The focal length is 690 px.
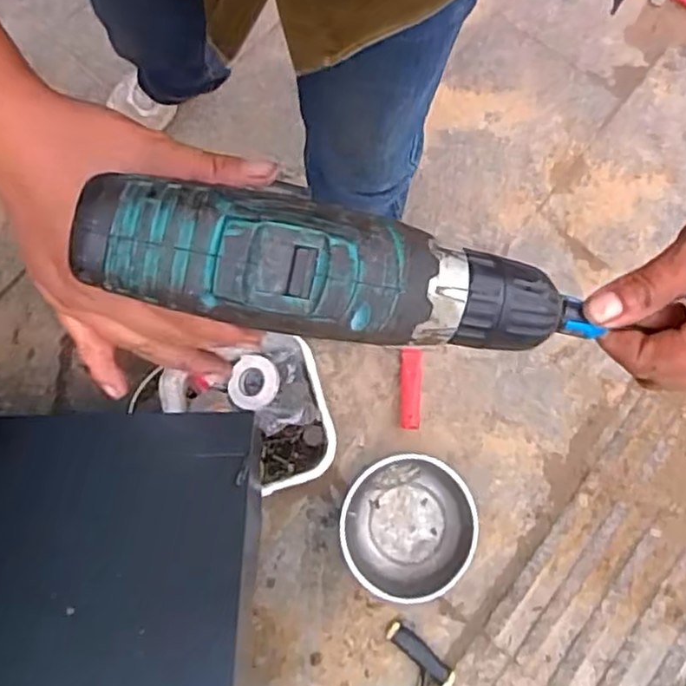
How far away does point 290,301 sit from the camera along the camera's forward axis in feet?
0.81

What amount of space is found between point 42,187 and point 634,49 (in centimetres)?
126.5

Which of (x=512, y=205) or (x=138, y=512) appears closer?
(x=138, y=512)

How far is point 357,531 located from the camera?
1.11 metres

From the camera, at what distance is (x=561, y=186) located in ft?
3.89

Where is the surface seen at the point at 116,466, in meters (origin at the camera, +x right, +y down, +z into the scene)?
(-0.243, 0.126, 0.785)

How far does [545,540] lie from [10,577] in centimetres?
75.5

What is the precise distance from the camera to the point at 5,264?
3.889 feet

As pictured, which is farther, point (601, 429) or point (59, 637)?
point (601, 429)

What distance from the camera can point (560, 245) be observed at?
1.17 meters

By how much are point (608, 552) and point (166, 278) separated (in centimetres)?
105.3

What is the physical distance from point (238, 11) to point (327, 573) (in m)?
0.87

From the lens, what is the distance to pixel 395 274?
0.25 meters

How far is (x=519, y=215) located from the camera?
1.18 m

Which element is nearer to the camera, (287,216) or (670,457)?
(287,216)

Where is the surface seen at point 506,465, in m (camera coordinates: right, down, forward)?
(0.270, 0.189, 1.133)

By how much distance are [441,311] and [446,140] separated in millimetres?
1012

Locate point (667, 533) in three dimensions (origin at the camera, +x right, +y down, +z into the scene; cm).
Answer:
(51.4, 29.1, 109.6)

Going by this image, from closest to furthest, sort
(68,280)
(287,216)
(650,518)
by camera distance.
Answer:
1. (287,216)
2. (68,280)
3. (650,518)

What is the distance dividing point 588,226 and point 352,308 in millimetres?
1037

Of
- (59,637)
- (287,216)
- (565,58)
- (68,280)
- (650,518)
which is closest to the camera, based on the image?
(287,216)

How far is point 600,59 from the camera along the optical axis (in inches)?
48.23

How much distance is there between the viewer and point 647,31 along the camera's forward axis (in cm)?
124.3
